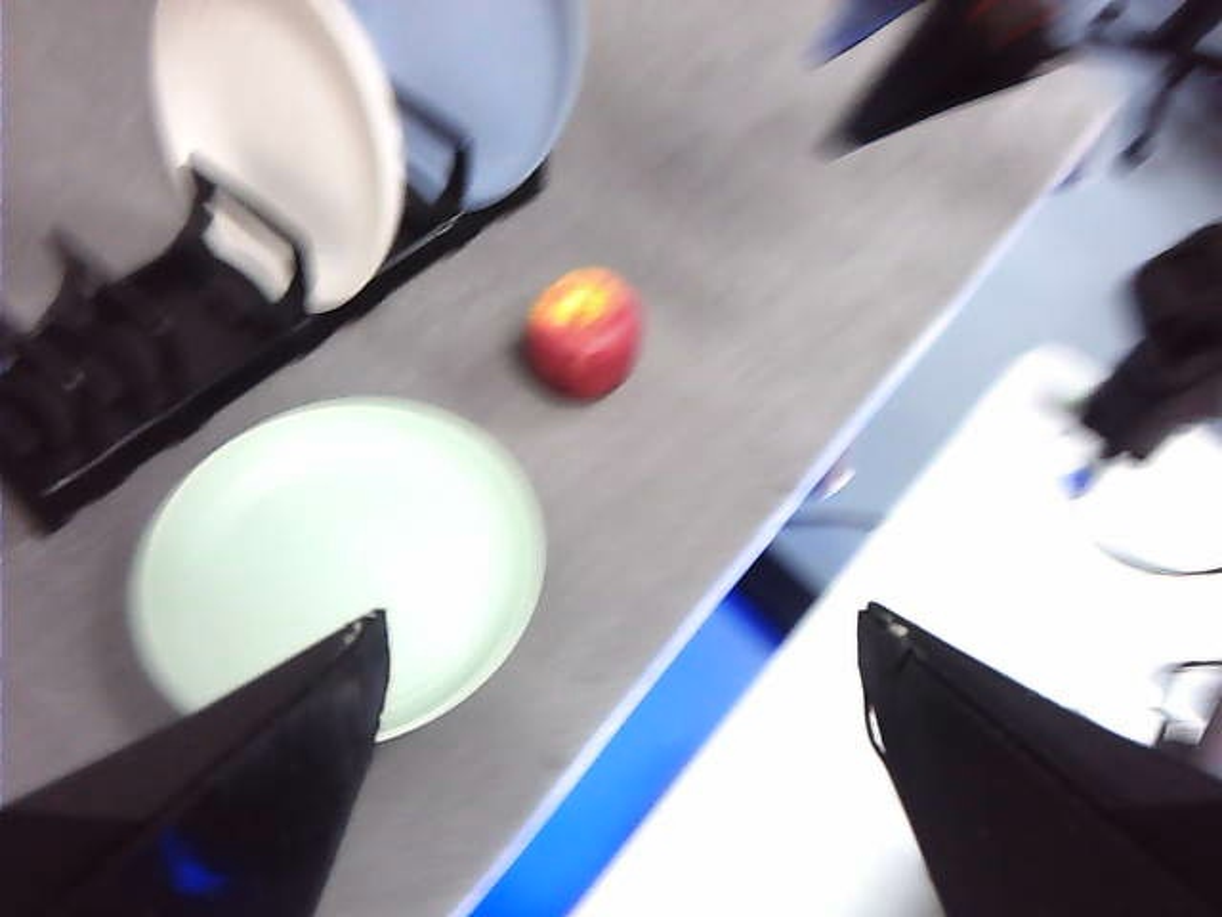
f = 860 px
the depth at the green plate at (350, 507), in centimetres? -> It's 49.4 cm away.
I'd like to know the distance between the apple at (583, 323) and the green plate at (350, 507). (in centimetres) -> Estimated: 17.2 cm.
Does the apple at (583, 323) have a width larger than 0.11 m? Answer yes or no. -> no
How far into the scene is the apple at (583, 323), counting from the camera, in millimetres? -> That's 517 mm.
